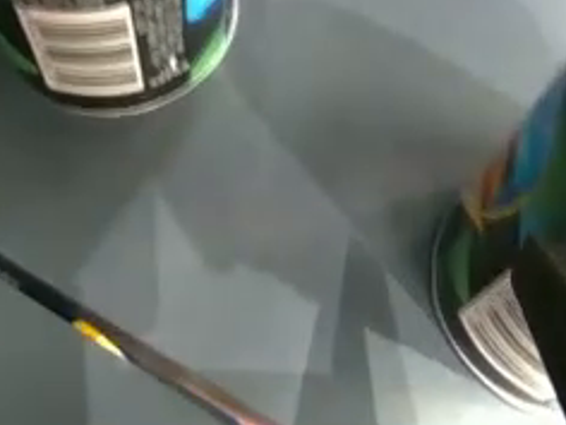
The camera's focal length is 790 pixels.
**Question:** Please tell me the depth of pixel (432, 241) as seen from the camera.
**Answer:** about 20.4 cm

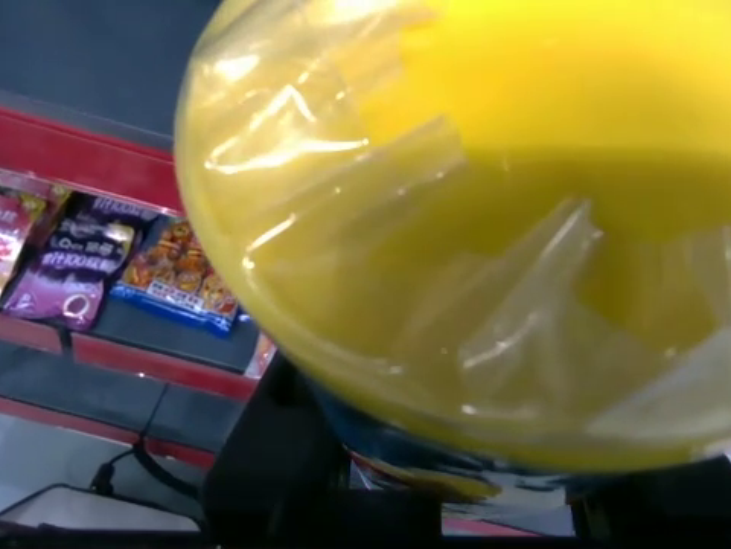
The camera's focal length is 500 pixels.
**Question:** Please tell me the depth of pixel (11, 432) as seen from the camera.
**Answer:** about 105.6 cm

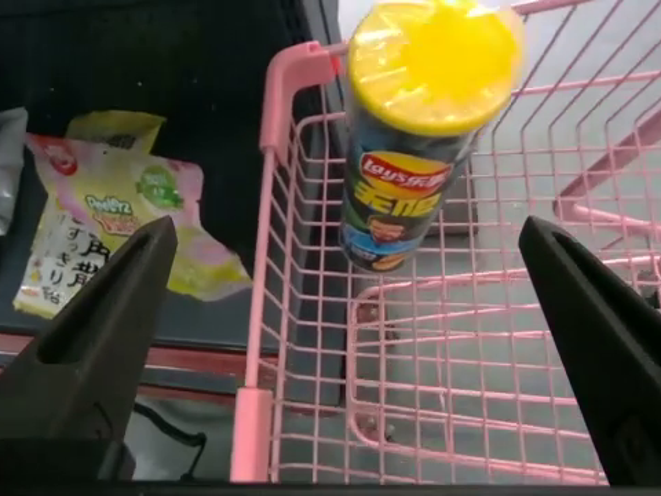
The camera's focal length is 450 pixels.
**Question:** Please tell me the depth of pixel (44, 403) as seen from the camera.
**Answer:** about 6.8 cm

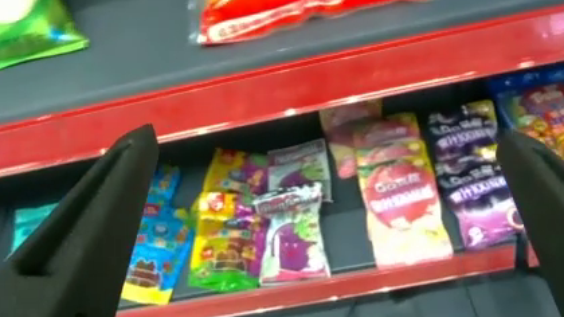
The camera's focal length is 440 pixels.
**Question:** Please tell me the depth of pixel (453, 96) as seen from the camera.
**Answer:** about 75.2 cm

